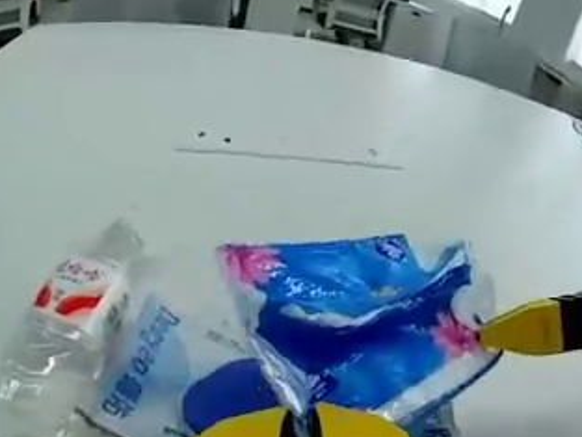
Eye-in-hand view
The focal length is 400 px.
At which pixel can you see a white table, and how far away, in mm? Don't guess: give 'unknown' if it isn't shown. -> (309,99), 626 millimetres
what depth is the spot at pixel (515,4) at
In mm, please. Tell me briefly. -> Maybe 2489 millimetres.
